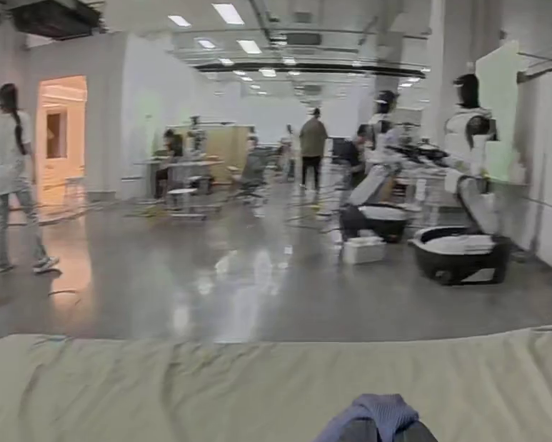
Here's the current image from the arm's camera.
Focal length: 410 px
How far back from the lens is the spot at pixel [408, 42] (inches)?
Approximately 267.2 inches.
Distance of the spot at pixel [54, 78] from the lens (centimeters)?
It's 649.0 centimeters away.
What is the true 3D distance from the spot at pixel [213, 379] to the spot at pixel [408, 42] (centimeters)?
Just about 740.4 centimeters.
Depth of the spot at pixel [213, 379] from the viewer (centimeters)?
Looks like 83.8 centimeters.
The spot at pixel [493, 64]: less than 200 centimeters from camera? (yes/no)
No.
